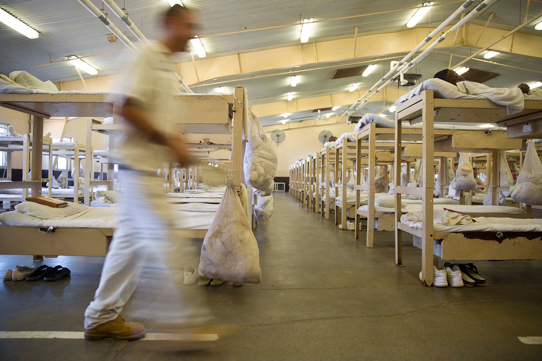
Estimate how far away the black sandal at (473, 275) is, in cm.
231.6
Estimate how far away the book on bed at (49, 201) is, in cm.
246.9
